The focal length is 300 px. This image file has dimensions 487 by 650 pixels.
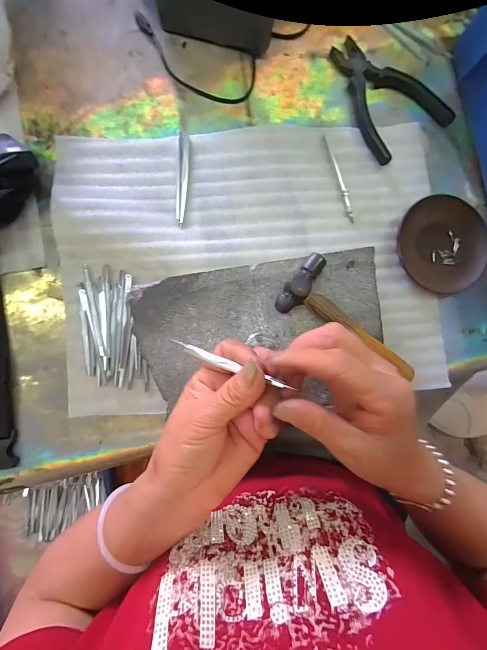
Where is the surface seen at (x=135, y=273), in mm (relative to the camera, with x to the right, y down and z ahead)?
(-122, -58, 337)

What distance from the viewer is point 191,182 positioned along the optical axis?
0.345m

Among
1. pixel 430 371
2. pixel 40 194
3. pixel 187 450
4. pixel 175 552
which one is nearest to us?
pixel 187 450

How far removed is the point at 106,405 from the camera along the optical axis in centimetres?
33.4

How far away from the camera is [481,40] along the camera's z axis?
33.2cm

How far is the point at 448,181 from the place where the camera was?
15.09 inches

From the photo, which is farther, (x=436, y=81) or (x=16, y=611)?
(x=436, y=81)

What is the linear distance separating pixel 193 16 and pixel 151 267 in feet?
0.965

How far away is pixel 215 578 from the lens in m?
0.204

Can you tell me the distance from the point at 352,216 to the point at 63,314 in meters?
0.358

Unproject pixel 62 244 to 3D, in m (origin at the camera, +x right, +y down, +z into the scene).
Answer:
(-0.199, -0.088, 0.328)

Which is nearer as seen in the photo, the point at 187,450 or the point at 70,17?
the point at 187,450

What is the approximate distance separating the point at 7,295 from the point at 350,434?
1.229 ft

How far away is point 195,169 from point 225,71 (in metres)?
0.128

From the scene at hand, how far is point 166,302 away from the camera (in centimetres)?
28.7

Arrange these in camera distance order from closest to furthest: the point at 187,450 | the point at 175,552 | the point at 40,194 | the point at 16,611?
the point at 187,450 < the point at 175,552 < the point at 16,611 < the point at 40,194

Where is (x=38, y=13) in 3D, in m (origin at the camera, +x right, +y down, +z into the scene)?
(-0.241, -0.365, 0.348)

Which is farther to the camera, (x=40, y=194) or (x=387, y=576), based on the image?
(x=40, y=194)

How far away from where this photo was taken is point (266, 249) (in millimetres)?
355

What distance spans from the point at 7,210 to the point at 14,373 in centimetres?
18.0

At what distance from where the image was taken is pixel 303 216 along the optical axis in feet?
1.178

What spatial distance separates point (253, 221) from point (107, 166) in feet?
0.580

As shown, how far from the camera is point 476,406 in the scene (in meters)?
0.898
